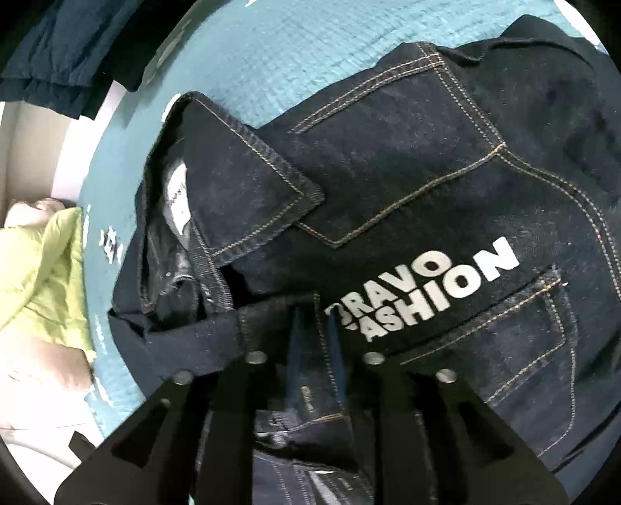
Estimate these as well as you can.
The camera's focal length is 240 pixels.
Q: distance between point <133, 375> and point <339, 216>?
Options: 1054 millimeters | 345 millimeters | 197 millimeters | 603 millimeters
345 millimeters
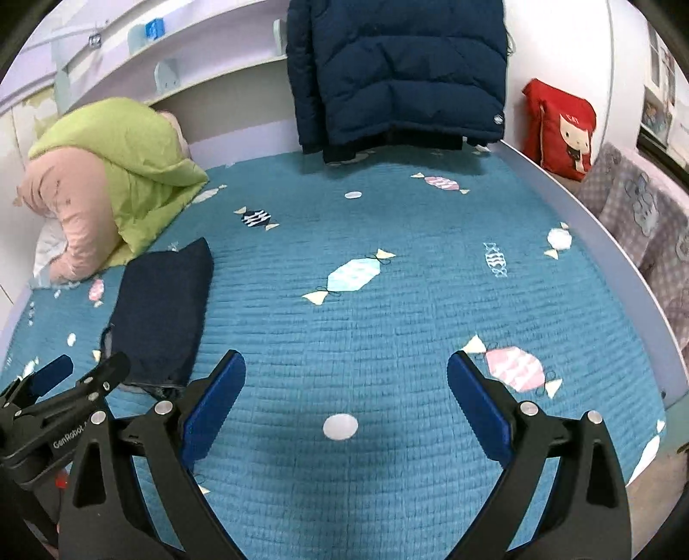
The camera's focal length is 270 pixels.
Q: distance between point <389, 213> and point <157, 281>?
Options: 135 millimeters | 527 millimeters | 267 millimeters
527 millimeters
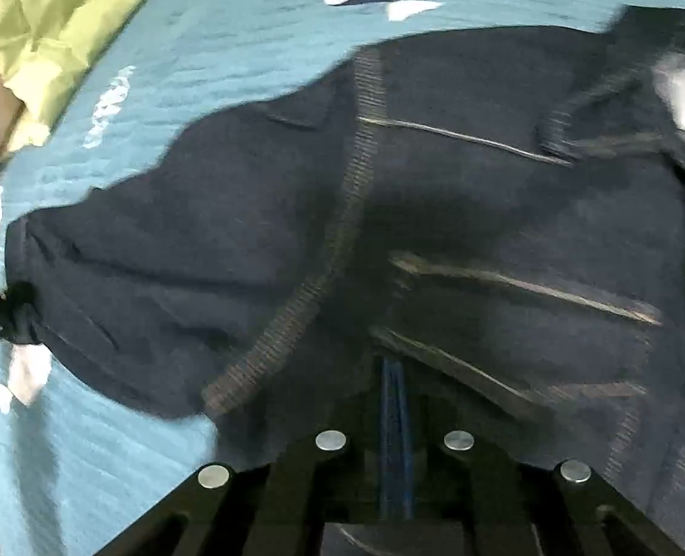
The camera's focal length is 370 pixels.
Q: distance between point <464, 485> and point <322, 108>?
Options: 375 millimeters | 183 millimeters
183 millimeters
